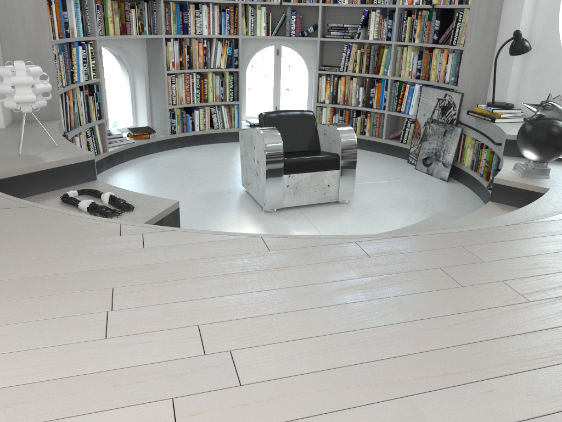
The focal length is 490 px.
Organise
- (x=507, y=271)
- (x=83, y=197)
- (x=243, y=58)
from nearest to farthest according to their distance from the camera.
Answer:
(x=507, y=271)
(x=83, y=197)
(x=243, y=58)

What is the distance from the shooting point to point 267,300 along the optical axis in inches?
58.4

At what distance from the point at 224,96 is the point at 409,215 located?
9.66 ft

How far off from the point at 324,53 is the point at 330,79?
43 cm

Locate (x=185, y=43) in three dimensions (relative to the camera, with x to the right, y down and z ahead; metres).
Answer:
(-1.11, -1.79, 5.67)

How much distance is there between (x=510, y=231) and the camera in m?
2.03

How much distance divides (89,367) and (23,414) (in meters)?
0.17

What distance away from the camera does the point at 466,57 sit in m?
4.69

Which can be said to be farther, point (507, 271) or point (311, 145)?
point (311, 145)

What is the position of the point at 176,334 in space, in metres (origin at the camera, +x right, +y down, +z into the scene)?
(-0.28, 0.37, 1.31)

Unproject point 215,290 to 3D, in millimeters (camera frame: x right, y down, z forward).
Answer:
(-204, 297, 1528)

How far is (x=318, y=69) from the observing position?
5.91 m

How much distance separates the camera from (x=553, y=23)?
167 inches

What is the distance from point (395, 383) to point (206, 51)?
16.8ft

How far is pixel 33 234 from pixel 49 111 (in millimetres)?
2264

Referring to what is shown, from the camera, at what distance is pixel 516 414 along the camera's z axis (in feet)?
3.54

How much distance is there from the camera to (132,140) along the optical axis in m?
5.28

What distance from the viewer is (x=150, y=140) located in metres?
5.47

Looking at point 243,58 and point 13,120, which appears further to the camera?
point 243,58

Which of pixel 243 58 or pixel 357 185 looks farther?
pixel 243 58

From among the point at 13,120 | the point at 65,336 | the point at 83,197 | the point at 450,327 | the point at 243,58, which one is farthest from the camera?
the point at 243,58

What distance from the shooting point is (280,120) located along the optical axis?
14.2 feet

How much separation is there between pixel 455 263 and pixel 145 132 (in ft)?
14.3
